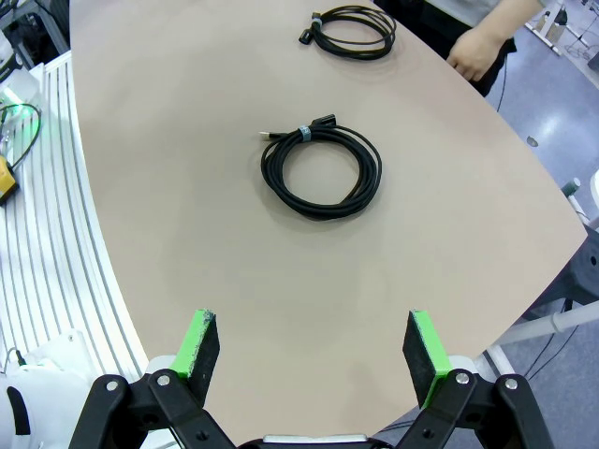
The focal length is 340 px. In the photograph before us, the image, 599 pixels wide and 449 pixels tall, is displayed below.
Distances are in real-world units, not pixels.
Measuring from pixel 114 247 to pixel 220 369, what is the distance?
0.190 metres

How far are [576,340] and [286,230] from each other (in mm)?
1608

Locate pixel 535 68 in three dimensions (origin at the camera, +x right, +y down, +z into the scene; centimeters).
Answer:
(179.0, -123.8, 192.5)

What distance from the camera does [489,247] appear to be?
14.75 inches

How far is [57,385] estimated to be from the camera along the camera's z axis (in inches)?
13.69

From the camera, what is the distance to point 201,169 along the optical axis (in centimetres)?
40.3

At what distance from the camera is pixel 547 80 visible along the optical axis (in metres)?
1.875

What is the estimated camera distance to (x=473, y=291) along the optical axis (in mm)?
353

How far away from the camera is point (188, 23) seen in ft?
1.746

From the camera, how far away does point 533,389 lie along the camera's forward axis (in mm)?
1079

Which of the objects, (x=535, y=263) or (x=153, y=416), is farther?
(x=535, y=263)

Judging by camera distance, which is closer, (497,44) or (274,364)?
(274,364)

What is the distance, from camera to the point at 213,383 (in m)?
0.309

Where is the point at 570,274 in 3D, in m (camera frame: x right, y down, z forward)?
(0.879, 0.142, 0.850)

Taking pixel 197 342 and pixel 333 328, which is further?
pixel 333 328

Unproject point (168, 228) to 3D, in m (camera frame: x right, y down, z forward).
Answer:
(-0.154, -0.003, 0.371)

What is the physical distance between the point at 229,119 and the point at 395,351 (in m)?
0.354

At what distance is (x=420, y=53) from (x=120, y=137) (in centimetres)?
50.6

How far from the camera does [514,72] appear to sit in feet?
6.118

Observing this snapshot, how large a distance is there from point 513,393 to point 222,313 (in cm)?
29.7

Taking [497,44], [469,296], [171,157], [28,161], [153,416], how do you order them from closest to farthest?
[153,416] → [469,296] → [171,157] → [497,44] → [28,161]

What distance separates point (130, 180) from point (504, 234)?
1.592 feet

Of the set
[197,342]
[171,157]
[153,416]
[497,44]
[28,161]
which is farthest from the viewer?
[28,161]
